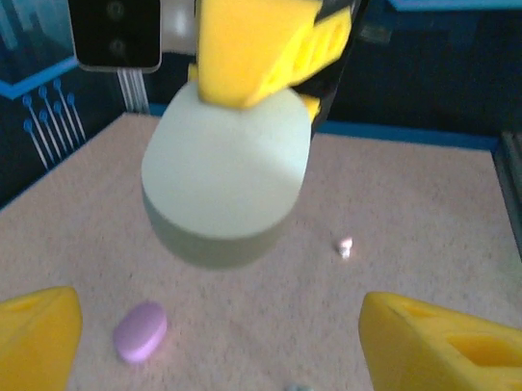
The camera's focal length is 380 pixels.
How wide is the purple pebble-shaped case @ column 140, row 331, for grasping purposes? Maybe 6.0 centimetres.
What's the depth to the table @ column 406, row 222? 47.7 centimetres.
